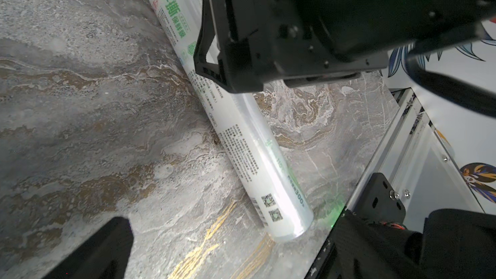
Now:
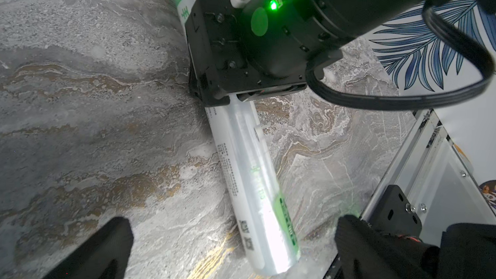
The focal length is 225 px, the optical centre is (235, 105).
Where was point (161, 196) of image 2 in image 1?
[134, 198]
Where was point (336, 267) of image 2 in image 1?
[322, 259]
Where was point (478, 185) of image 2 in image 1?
[459, 169]
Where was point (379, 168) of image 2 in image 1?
[364, 157]
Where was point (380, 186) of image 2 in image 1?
[364, 175]
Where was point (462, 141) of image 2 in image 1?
[443, 126]
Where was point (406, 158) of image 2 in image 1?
[390, 146]
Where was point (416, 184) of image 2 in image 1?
[400, 171]
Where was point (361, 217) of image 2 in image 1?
[346, 206]
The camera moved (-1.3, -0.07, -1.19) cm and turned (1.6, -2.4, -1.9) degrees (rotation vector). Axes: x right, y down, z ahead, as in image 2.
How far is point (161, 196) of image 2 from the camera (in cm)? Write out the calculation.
Same point in image 1: (134, 198)
Lens distortion: small, but non-square pixels can throw off triangulation
Depth ~ 20.1 cm
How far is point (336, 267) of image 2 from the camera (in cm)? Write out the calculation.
Same point in image 1: (322, 259)
Lens distortion: small, but non-square pixels can throw off triangulation
Depth ~ 25.7 cm
